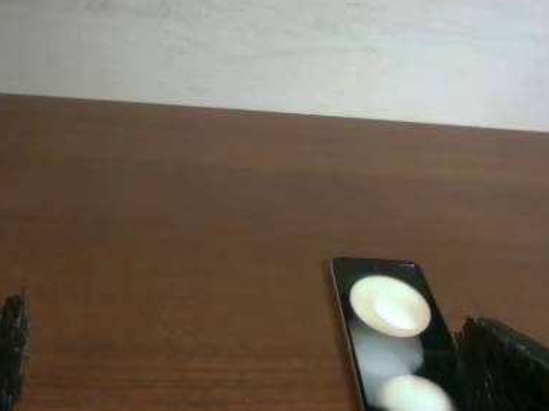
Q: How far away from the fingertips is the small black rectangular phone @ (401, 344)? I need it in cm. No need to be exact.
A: I'd put it at 25 cm.
